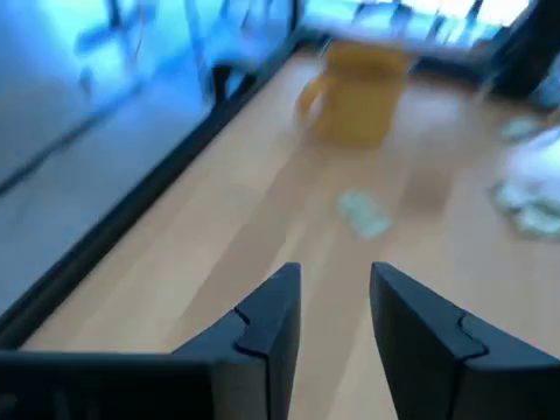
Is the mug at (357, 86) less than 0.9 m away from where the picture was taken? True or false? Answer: True
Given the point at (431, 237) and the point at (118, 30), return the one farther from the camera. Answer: point at (118, 30)
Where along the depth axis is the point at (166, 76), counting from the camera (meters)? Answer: 2.280
